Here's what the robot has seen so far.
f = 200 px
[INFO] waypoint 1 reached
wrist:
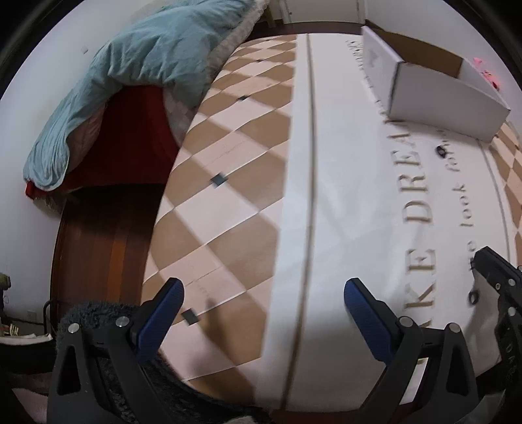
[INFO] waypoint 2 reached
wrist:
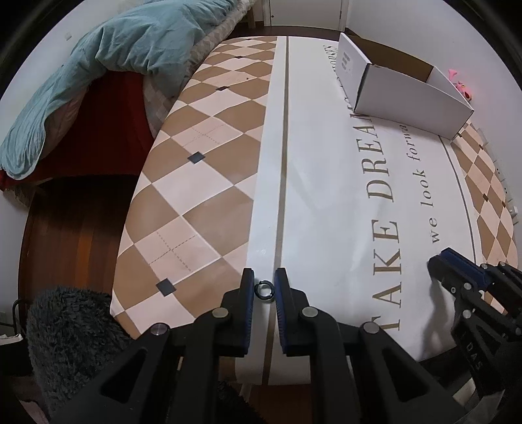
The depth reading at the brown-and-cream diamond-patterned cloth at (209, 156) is 17.7 cm.
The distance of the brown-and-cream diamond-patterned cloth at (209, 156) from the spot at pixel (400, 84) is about 21.8 cm.
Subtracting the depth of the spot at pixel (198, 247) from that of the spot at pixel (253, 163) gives 2.4 cm.
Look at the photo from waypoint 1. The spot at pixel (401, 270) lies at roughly 11.3 cm from the camera.
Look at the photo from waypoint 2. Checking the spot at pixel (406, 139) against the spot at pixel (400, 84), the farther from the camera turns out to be the spot at pixel (406, 139).
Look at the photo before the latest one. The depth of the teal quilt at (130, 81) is 24.0 cm.
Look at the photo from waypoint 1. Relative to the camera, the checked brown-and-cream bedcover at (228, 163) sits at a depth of 17.9 cm.
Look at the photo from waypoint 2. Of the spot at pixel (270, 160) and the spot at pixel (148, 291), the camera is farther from the spot at pixel (270, 160).
